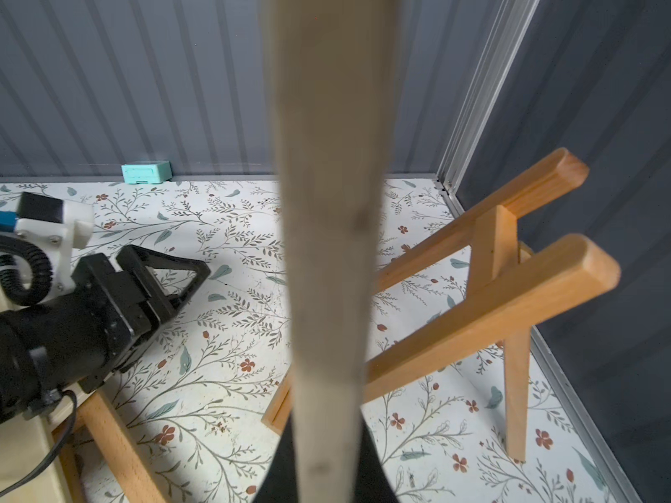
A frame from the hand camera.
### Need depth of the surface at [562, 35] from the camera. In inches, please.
14.1 inches

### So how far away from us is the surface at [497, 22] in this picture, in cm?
42.9 centimetres

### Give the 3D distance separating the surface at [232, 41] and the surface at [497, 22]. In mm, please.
400 millimetres

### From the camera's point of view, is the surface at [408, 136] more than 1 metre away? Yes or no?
no

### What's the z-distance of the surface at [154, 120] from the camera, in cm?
47.0 centimetres

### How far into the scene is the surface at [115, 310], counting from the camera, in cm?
18.8 centimetres

